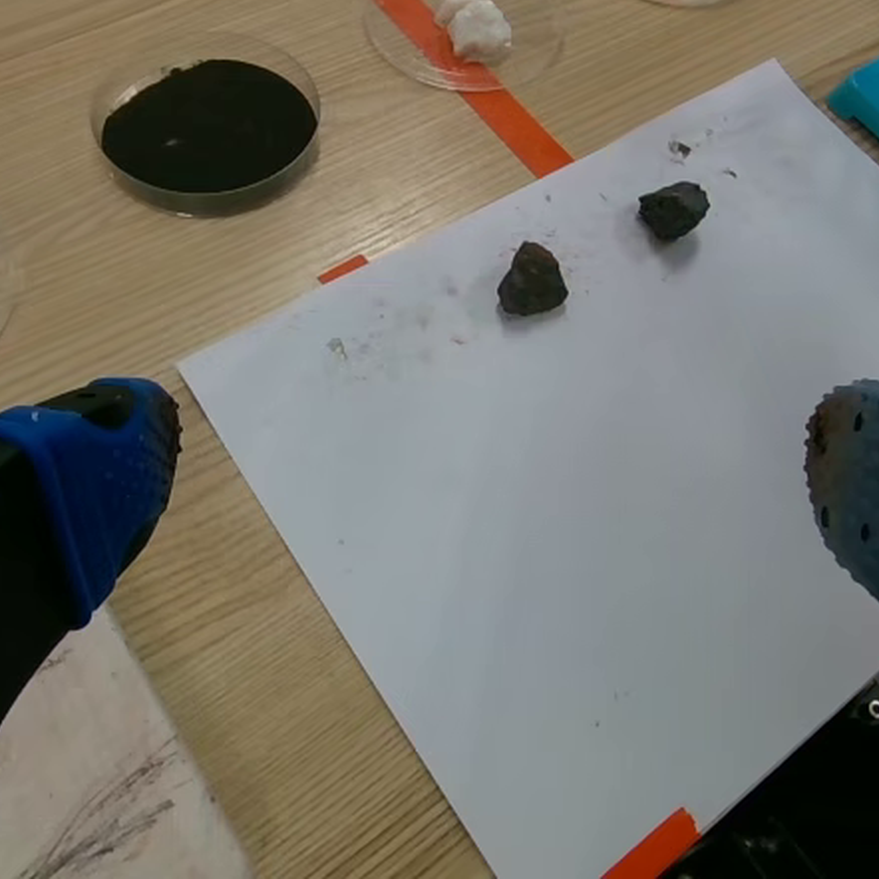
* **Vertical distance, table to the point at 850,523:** 15 centimetres
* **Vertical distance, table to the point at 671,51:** 0 centimetres
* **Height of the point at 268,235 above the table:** 0 centimetres
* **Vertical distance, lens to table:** 24 centimetres
